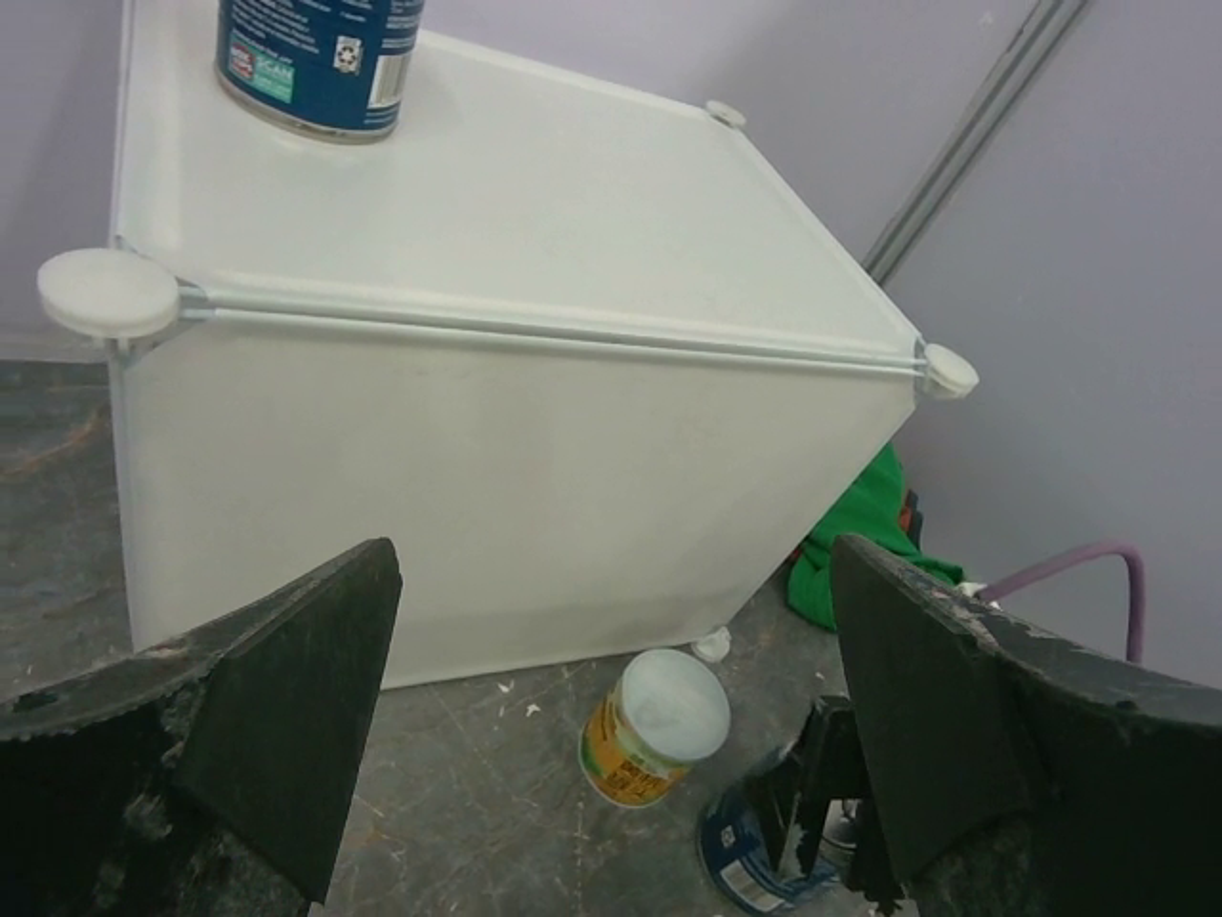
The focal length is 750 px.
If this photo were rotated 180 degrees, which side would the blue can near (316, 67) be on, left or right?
right
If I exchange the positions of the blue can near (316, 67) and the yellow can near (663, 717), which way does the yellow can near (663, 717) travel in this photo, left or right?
left
